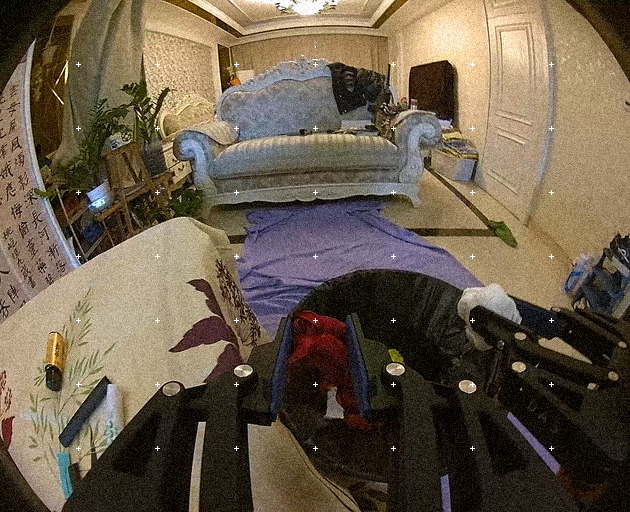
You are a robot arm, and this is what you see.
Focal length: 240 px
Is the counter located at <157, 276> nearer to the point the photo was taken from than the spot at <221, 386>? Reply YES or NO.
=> NO
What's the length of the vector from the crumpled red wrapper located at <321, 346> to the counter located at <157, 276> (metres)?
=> 0.23 m
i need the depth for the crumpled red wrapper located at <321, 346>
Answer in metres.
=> 0.11 m
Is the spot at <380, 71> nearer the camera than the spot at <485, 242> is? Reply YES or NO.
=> NO
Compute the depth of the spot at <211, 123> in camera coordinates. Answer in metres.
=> 1.56 m
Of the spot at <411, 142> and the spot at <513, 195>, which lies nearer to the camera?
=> the spot at <411, 142>
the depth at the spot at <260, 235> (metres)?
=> 1.44 m
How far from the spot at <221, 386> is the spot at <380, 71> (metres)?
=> 6.21 m
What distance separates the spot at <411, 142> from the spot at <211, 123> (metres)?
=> 1.52 m
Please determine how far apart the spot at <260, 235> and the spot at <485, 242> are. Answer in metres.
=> 1.46 m
